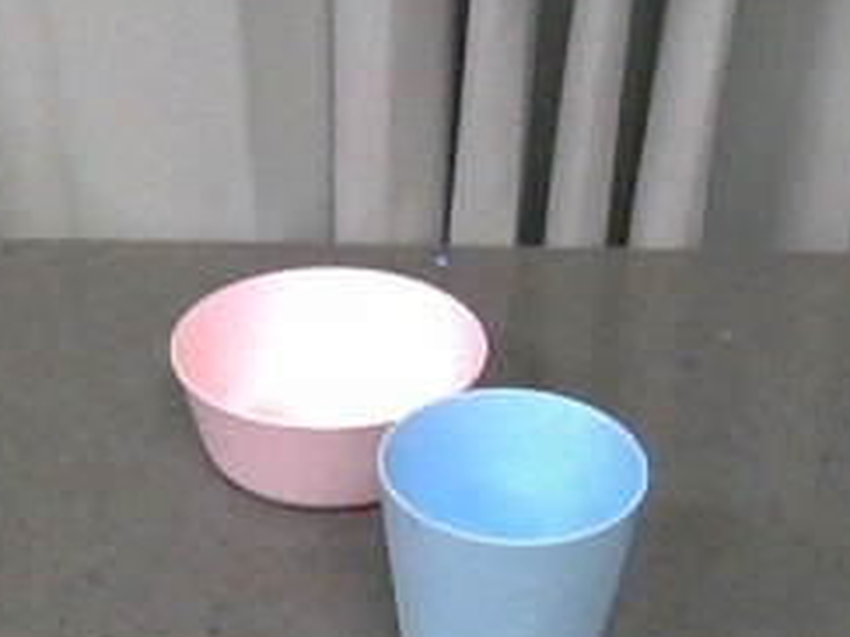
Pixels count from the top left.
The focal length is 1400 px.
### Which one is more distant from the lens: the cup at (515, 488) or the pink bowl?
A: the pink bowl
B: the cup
A

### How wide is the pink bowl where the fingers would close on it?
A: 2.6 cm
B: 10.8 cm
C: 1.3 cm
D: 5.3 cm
B

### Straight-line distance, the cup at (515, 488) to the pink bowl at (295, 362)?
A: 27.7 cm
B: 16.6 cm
B

